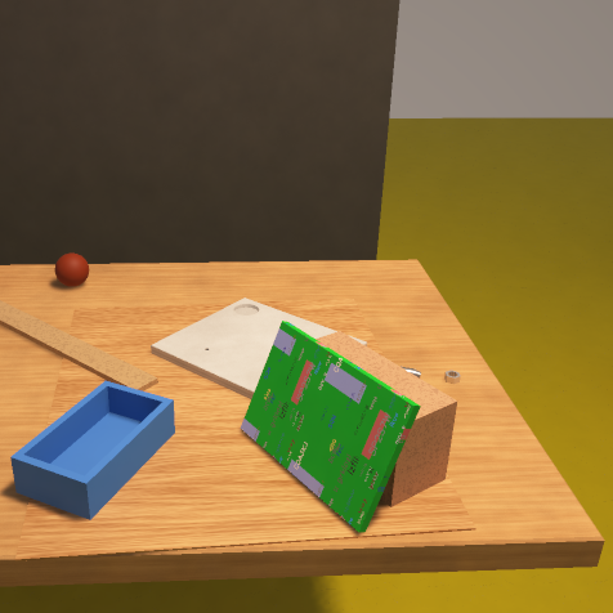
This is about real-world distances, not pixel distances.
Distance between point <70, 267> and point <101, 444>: 13 inches
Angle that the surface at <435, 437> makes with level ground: 90 degrees
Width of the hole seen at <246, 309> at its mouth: 1 inch
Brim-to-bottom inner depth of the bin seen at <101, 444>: 1 inch
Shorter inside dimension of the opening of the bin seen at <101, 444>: 2 inches
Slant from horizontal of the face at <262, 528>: 0 degrees
